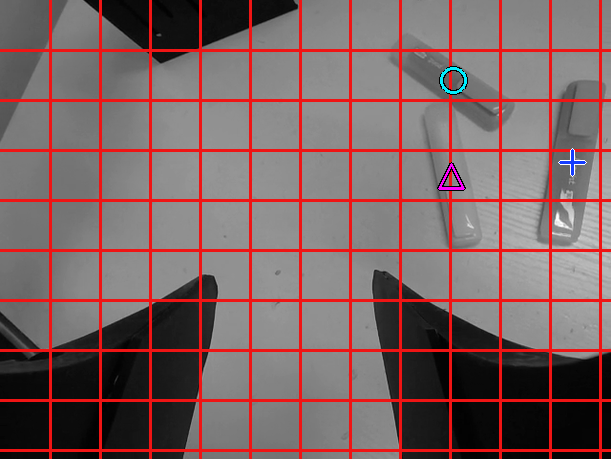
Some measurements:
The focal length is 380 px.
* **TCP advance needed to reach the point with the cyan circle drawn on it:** 204 mm
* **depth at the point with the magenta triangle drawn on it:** 287 mm
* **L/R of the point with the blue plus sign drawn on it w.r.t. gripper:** right
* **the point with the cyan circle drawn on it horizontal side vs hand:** right
